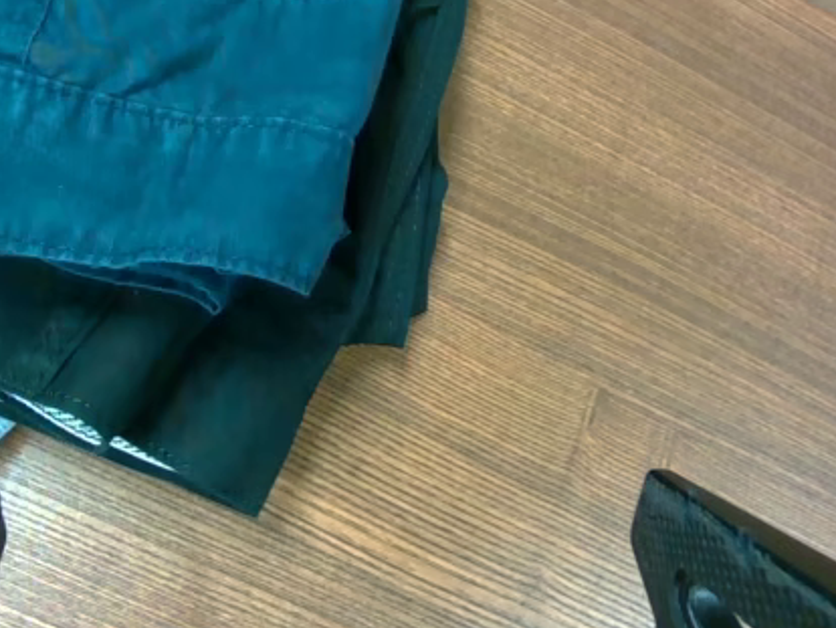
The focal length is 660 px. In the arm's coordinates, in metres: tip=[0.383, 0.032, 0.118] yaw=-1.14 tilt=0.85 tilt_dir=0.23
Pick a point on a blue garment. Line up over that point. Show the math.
Blue garment: at (61, 85)
Going straight down, the gripper lands at: (246, 512)
Offset right in the image ~ -0.053 m
Offset up in the image ~ 0.089 m
Image right, in the arm's axes = (cos(yaw), sin(yaw)) = (cos(-1.14), sin(-1.14)) = (0.418, -0.909)
Image up, in the arm's axes = (-sin(yaw), cos(yaw)) = (0.909, 0.418)
Move = offset right * image right + offset up * image up = -0.053 * (0.418, -0.909) + 0.089 * (0.909, 0.418) = (0.059, 0.085) m
Target = tip + move = (0.383, 0.032) + (0.059, 0.085) = (0.442, 0.117) m
Distance to move = sqrt(0.059**2 + 0.085**2) = 0.103 m
Already lined up (within 0.02 m)? 0.103 >= 0.02, so no
